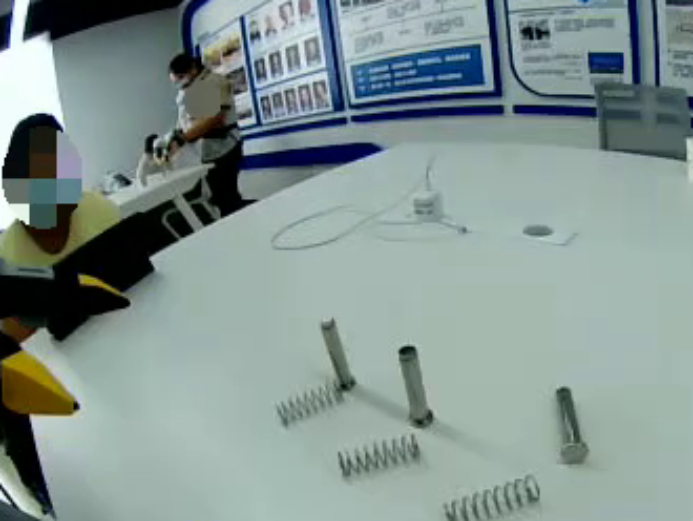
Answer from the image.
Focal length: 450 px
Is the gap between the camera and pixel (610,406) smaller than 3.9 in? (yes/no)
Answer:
no
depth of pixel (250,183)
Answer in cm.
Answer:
450.8 cm
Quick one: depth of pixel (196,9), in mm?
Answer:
4002 mm
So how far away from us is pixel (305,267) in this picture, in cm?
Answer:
58.3 cm
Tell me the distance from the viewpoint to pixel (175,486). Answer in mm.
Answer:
276 mm
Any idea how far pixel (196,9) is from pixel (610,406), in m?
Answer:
5.058 m
